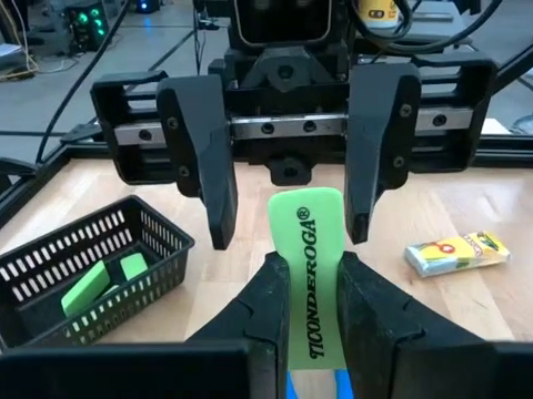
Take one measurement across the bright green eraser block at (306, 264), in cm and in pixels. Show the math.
True size ≈ 5.3 cm
Edges: (304, 189), (309, 369)
Size in pixels = √((309 − 304)² + (369 − 189)²) = 180 px
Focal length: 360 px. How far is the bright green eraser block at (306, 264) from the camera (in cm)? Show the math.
Depth = focal length × true size ÷ size in pixels = 360 × 5.3 ÷ 180 = 10.6 cm
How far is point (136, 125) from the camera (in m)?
0.177
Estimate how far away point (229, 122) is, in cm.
16.1
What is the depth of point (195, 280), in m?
0.354
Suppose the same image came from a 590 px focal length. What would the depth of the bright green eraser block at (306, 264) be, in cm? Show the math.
Depth = focal length × true size ÷ size in pixels = 590 × 5.3 ÷ 180 = 17.4 cm
